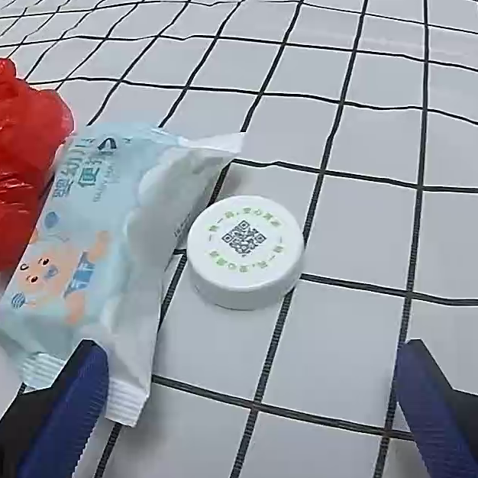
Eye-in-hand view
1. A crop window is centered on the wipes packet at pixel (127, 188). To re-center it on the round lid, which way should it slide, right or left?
right
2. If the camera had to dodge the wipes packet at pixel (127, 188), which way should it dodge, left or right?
right
